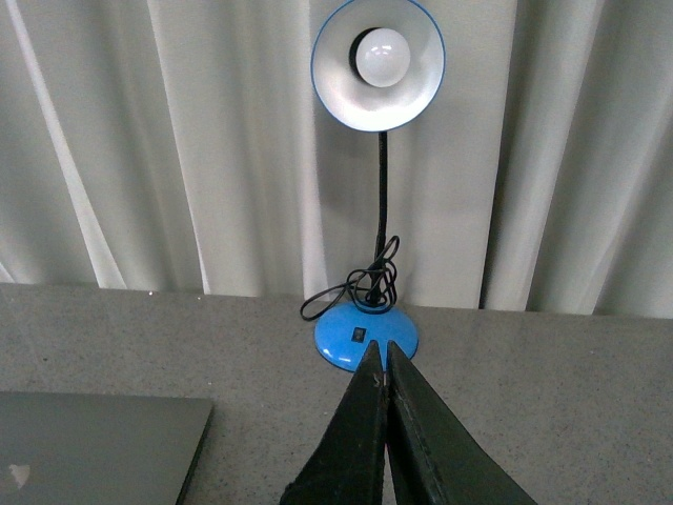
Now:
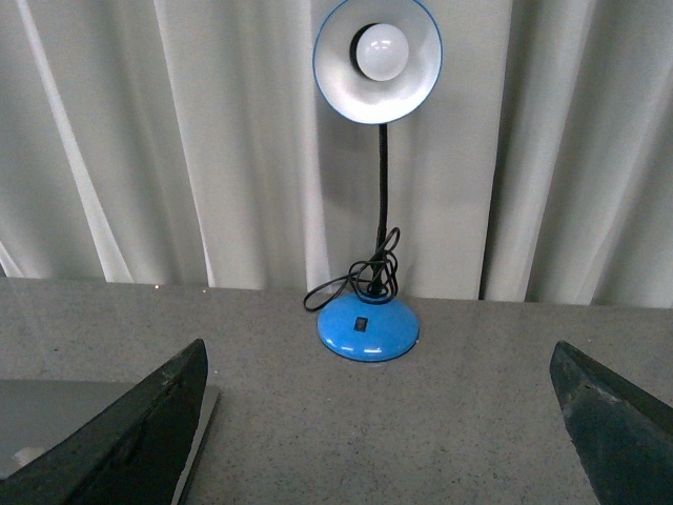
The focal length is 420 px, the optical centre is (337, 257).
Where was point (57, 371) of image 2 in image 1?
[45, 382]
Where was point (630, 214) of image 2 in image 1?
[634, 223]
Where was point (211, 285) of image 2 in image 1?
[207, 292]
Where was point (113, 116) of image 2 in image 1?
[106, 119]
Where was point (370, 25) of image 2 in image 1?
[371, 30]
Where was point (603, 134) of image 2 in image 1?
[607, 142]
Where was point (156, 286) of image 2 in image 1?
[149, 293]
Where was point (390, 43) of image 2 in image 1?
[391, 49]
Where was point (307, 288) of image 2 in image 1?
[304, 296]
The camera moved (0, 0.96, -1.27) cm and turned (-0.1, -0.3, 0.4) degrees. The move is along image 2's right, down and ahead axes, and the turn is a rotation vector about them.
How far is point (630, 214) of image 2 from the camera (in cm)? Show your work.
Same point in image 1: (634, 223)
Lens distortion: small
With the camera's turn undone = (634, 223) rotated by (0.1, 0.3, -0.4) degrees = (637, 220)
Shift in x = 637 − 630 = 7 px, too small to triangulate
Depth by eye ≈ 56.7 cm
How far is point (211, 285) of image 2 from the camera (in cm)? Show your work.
Same point in image 1: (207, 292)
Lens distortion: small
With the camera's turn undone = (207, 292) rotated by (0.1, 0.3, -0.4) degrees = (210, 292)
Shift in y = 292 − 285 = 7 px, too small to triangulate
Depth by eye ≈ 66.5 cm
